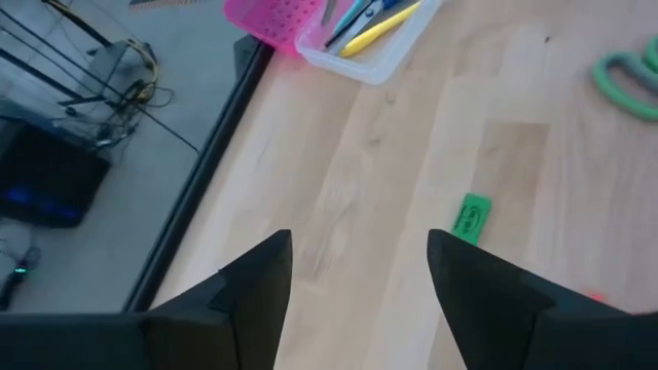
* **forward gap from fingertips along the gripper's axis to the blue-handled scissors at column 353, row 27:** 350 millimetres
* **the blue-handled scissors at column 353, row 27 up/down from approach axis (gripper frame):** up: 102 millimetres
